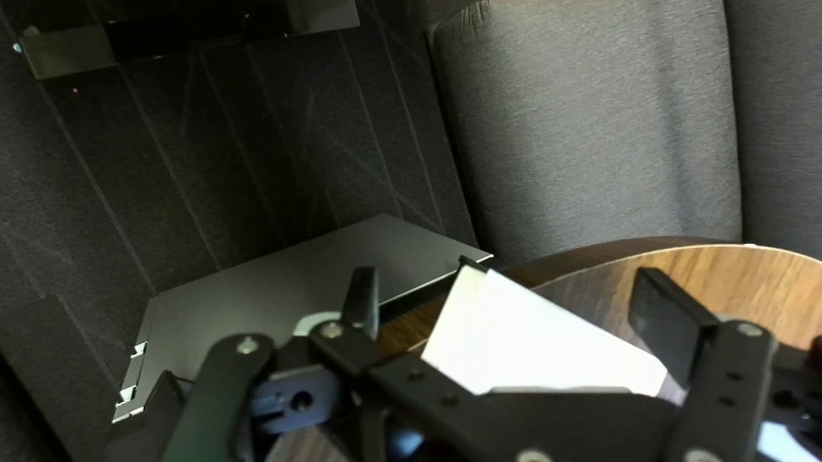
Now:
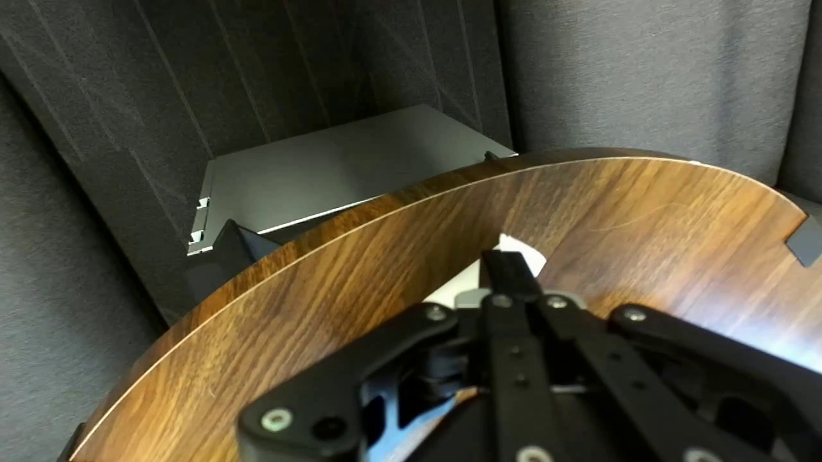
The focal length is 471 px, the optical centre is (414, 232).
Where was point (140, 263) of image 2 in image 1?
[66, 429]
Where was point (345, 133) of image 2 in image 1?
[303, 252]
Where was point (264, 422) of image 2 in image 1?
on the gripper
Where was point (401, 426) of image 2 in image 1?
moved
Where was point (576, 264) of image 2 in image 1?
hidden
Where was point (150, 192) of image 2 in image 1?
[81, 341]
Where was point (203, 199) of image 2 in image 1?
[139, 344]
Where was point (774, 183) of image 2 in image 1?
hidden
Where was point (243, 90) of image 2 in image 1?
[189, 218]
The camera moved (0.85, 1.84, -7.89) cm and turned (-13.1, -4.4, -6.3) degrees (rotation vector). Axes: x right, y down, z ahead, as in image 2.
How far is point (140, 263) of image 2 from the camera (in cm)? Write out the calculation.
Same point in image 1: (66, 429)
Lens distortion: small
With the camera's turn undone = (66, 429) rotated by (13.1, 4.4, 6.3) degrees = (124, 273)
Parallax in x = 124 - 140 = -16 px
Pixels from centre = 124 - 414 = -290 px
Depth = (focal length × move right - pixels from centre × move ahead) / parallax = (471 × 0.85 - (-290) × (-7.89)) / (-16) = (400.35 - 2288.1) / (-16) = -1887.75 / (-16) = 118.0 cm
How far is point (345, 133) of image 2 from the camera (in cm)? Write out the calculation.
Same point in image 1: (303, 252)
Lens distortion: small
With the camera's turn undone = (303, 252) rotated by (13.1, 4.4, 6.3) degrees = (343, 133)
Parallax in x = 343 - 345 = -2 px, too small to triangulate
Depth ≈ 109.8 cm
